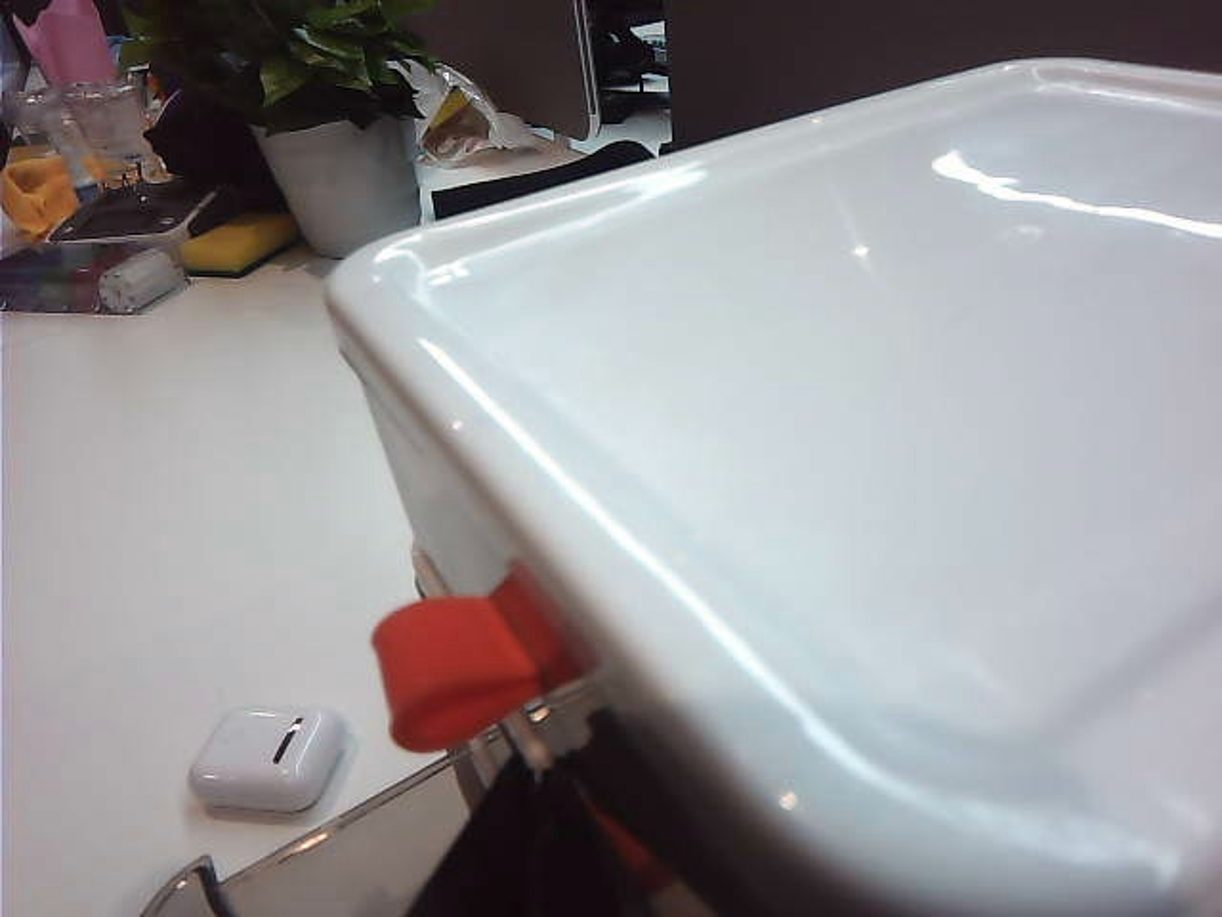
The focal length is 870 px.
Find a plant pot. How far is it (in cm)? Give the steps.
Position in the image: (346, 176)
Opposite edges: (284, 194), (417, 183)
Size in the image = sqrt((417 - 284)**2 + (194 - 183)**2) = 133 px
True size ~ 13.3 cm
Distance = focal length * true size / size in the image = 870 * 13.3 / 133 = 87.0 cm
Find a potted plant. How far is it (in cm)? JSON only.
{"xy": [312, 71], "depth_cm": 77.1}
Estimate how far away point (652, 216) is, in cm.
14.4
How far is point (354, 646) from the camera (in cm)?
42.6
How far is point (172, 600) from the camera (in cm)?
47.1
